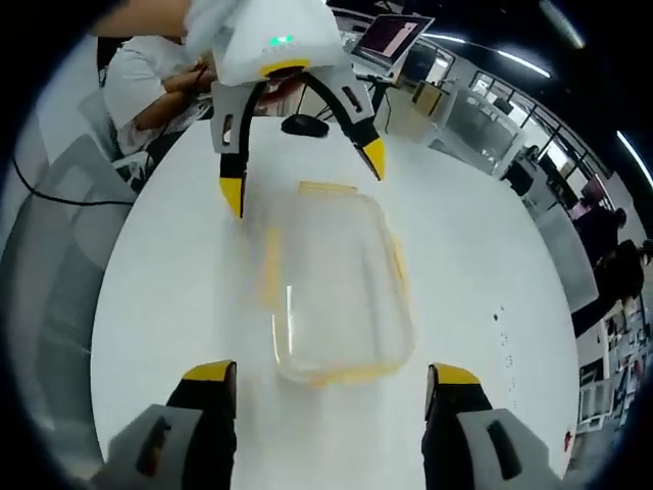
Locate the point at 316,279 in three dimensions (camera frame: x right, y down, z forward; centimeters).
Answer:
(-1.3, 2.0, 24.1)

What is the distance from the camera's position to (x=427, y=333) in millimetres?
234

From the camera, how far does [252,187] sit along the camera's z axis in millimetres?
292

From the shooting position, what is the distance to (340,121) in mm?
154

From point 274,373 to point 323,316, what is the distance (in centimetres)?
7.8

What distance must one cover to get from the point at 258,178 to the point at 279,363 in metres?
0.26

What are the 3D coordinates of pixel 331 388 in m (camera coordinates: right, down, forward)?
(0.003, 0.125, 0.184)

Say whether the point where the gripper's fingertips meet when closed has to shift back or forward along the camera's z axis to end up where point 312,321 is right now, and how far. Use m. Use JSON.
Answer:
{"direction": "forward", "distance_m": 0.088}

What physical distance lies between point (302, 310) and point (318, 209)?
145 millimetres

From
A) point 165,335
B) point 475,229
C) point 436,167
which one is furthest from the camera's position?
point 436,167

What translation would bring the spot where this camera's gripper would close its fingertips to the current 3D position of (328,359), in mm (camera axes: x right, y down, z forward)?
(-11, 43, 71)

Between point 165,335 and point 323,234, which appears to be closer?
point 165,335

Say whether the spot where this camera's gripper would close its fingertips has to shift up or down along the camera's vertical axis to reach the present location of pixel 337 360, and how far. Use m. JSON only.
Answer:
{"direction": "down", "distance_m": 0.045}

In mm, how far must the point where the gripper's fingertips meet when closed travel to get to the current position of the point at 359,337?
96

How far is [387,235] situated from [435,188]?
0.712 ft

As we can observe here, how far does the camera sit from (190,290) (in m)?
0.20

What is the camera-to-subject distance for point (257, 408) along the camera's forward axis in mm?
159

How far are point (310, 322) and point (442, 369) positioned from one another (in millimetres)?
147

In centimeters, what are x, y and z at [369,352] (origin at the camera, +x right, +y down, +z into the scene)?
(4.4, 9.7, 21.0)

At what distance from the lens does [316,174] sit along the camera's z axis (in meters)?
0.34

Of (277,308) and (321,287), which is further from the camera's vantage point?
(321,287)

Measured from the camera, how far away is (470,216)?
389 millimetres

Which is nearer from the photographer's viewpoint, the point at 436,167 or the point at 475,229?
the point at 475,229

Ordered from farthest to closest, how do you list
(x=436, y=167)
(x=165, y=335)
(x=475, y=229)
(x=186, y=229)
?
1. (x=436, y=167)
2. (x=475, y=229)
3. (x=186, y=229)
4. (x=165, y=335)

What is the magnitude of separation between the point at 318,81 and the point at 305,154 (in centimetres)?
24.7

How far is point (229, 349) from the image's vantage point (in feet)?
0.59

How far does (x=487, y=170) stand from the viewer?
80.8 cm
